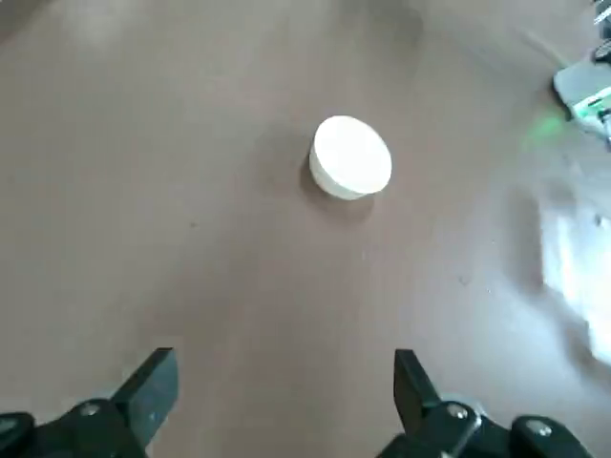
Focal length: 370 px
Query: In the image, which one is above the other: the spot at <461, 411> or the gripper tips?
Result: The gripper tips.
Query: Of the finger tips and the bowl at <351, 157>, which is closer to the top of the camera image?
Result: The bowl at <351, 157>.
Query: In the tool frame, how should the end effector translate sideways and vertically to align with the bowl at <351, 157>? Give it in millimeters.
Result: 64 millimeters to the right, then 110 millimeters up.
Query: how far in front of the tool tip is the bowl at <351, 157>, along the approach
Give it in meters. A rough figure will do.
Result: 0.37 meters.
